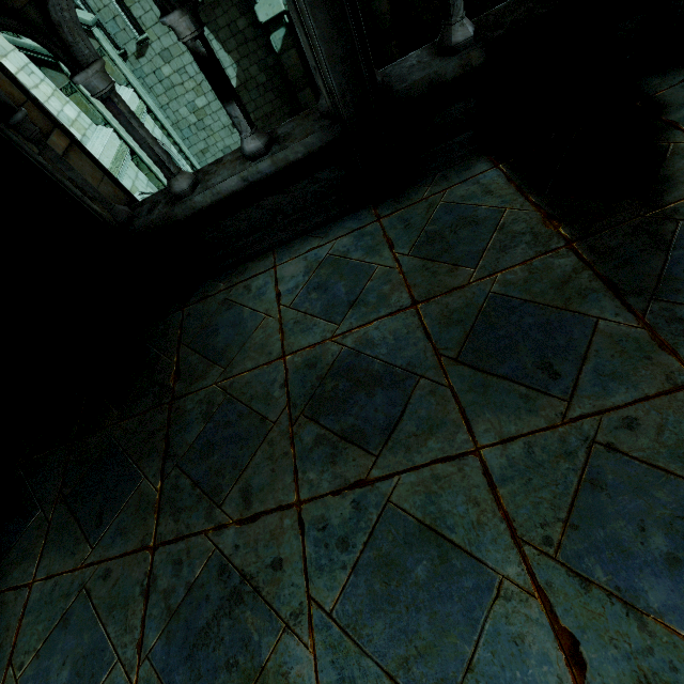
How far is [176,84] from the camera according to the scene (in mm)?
11992

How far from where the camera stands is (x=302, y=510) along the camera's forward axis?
8.39ft

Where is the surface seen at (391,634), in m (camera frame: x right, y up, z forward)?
(0.29, -1.71, 2.00)

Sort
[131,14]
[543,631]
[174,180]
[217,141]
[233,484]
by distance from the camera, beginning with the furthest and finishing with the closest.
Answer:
1. [217,141]
2. [131,14]
3. [174,180]
4. [233,484]
5. [543,631]

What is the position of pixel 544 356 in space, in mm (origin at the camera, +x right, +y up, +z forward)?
(1474, -105, 2488)

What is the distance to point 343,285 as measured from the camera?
3611 mm

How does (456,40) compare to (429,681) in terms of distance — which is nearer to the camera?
(429,681)

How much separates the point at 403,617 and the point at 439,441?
106 cm

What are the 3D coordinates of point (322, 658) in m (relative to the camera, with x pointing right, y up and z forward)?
(-0.12, -1.91, 2.06)

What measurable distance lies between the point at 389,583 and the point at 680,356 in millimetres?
2335

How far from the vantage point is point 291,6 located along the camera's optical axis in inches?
108

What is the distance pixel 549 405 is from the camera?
2311 mm

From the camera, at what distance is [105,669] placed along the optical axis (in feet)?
8.18

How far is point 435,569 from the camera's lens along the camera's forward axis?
2082 millimetres

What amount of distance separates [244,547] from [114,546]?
135 cm

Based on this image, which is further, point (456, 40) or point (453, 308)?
point (456, 40)

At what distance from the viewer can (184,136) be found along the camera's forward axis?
13.2 m

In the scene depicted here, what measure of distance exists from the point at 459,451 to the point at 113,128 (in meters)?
12.2

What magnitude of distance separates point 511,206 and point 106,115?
11.1 m

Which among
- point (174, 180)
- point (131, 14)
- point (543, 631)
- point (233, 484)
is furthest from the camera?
point (131, 14)

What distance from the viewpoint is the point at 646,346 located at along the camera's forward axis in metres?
2.28

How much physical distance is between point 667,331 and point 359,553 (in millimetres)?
2525

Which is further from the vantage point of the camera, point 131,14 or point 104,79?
point 131,14
